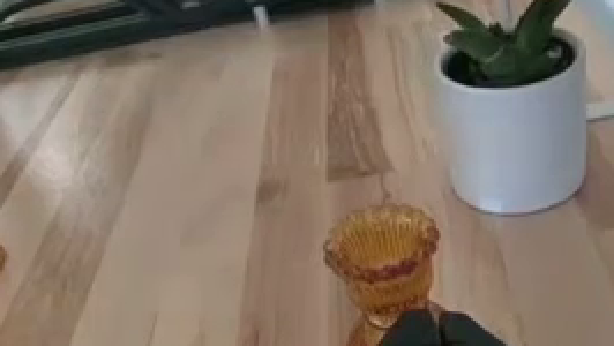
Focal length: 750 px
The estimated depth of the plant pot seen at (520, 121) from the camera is 0.35 meters.
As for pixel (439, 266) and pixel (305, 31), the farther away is pixel (305, 31).
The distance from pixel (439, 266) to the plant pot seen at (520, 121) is 0.08 meters.
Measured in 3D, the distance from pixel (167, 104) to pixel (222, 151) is 0.10 meters.
